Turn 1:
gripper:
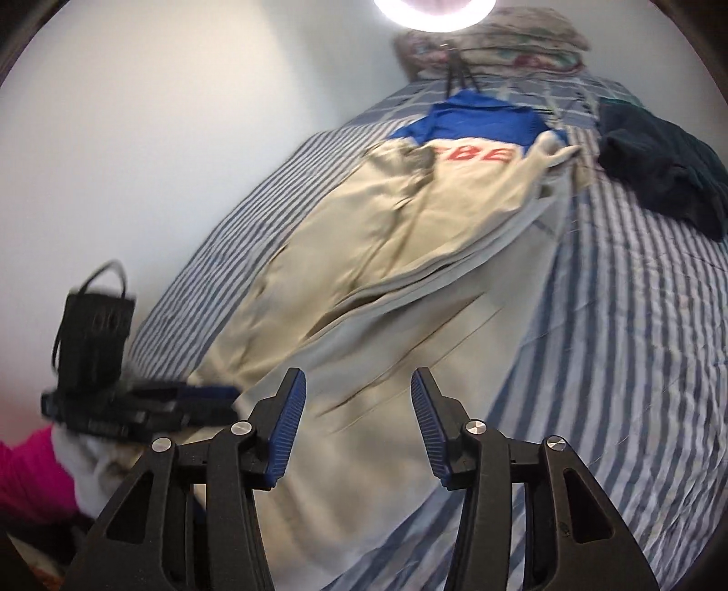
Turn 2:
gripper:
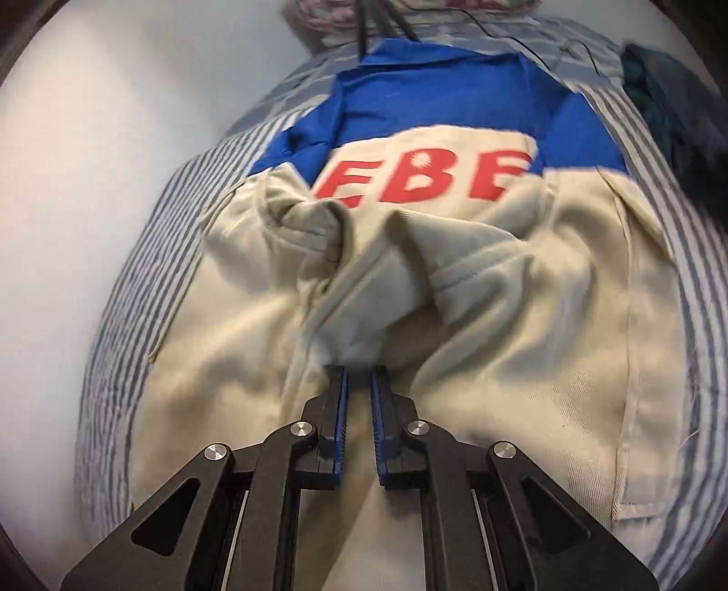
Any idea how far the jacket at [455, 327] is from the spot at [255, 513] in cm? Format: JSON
{"estimate_cm": 8.9}
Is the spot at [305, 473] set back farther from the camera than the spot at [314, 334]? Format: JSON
{"estimate": false}
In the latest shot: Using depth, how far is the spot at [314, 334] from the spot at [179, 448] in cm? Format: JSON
{"estimate_cm": 10.8}
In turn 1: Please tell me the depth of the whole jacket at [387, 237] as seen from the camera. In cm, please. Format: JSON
{"estimate_cm": 27.9}
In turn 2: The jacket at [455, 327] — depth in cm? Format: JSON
{"estimate_cm": 10.0}
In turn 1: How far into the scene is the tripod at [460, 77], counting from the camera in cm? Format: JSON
{"estimate_cm": 43.4}
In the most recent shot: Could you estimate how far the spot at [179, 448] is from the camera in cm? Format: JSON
{"estimate_cm": 11.8}
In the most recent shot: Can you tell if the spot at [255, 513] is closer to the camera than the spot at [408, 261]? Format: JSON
{"estimate": true}
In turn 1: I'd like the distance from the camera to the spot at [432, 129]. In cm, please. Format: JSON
{"estimate_cm": 44.4}
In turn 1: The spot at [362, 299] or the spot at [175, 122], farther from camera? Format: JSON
{"estimate": "spot at [175, 122]"}
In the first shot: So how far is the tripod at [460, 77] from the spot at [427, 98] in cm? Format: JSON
{"estimate_cm": 28.1}
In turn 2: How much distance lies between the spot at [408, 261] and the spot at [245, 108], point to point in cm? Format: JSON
{"estimate_cm": 69.7}
